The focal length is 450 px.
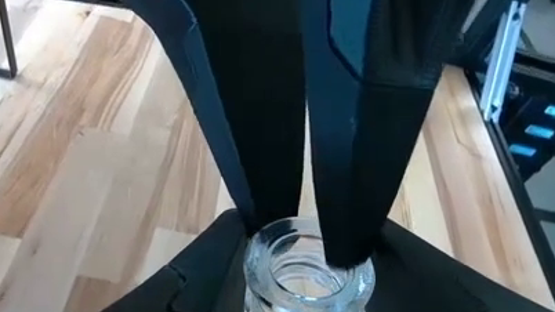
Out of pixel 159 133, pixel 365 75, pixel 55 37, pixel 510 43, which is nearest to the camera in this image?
pixel 365 75

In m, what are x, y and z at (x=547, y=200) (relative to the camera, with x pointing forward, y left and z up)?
(1.897, -1.136, -0.189)

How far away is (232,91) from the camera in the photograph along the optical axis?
9.9cm

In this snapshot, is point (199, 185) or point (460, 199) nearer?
point (199, 185)

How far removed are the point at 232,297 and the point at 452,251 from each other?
38.3cm

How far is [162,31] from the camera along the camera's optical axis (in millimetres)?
101

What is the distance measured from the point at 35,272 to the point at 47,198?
0.06m

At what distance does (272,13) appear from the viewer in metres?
0.11

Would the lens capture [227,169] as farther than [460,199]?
No

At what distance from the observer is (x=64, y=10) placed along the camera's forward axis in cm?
49.0

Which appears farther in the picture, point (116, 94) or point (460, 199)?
point (460, 199)

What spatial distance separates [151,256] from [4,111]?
0.19 metres

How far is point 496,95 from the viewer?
1.926 ft

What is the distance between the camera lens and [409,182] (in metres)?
0.46

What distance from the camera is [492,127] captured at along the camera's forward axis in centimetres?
57.2

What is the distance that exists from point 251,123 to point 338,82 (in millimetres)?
33

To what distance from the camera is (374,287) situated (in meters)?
0.09

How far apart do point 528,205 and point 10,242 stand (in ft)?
1.62

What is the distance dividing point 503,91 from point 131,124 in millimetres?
470

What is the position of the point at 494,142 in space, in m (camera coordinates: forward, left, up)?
(0.553, -0.267, 0.016)

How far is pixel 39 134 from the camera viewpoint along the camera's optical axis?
373 millimetres

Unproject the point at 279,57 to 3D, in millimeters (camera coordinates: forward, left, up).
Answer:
(112, 0, 25)

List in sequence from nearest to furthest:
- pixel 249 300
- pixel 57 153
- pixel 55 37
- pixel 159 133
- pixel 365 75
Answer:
pixel 365 75 < pixel 249 300 < pixel 57 153 < pixel 159 133 < pixel 55 37
